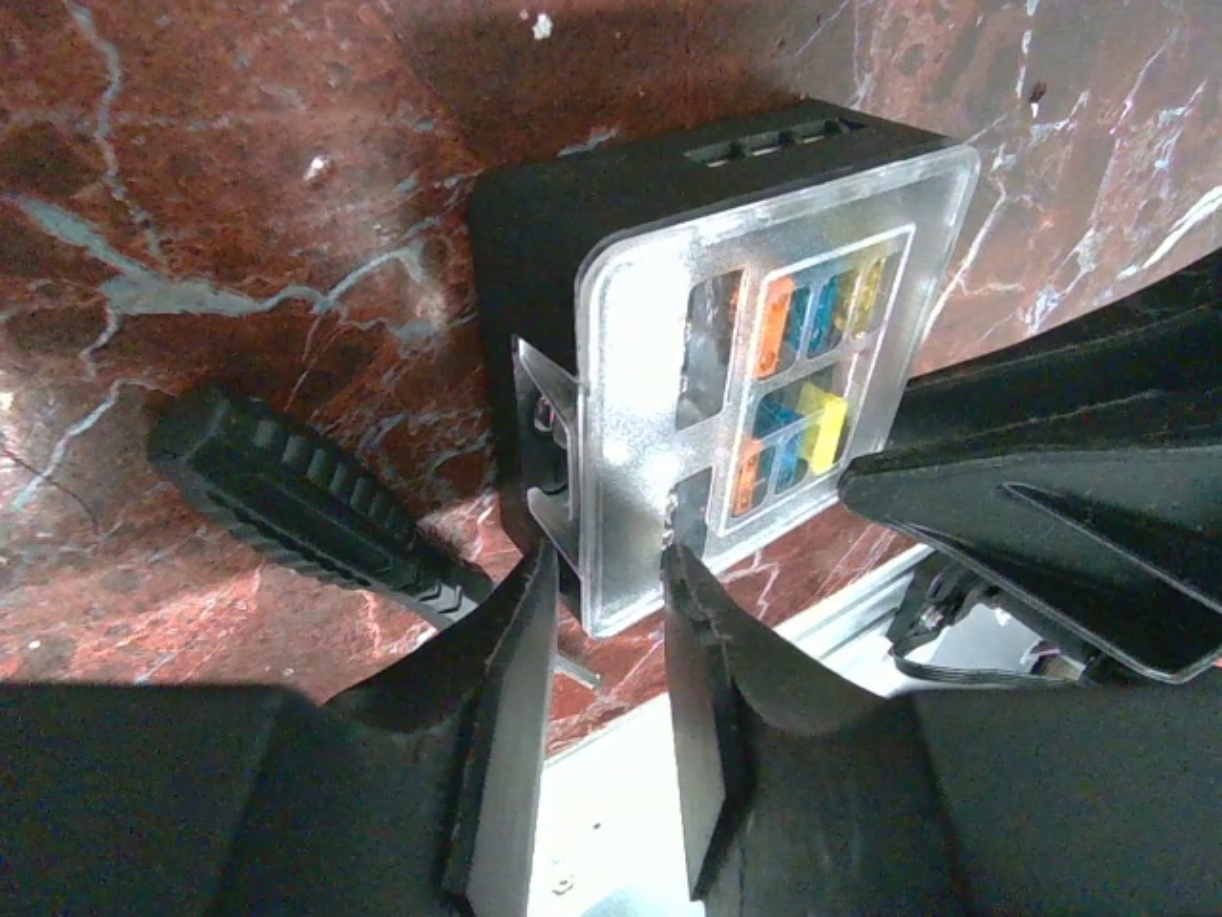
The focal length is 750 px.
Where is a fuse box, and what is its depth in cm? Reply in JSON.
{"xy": [707, 297], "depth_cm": 11.2}
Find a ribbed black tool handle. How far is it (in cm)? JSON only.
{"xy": [260, 472], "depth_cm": 10.7}
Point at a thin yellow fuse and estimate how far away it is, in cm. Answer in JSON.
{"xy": [829, 409], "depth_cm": 15.4}
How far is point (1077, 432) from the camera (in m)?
0.143
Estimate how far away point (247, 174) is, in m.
0.098
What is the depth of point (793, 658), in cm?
8.8
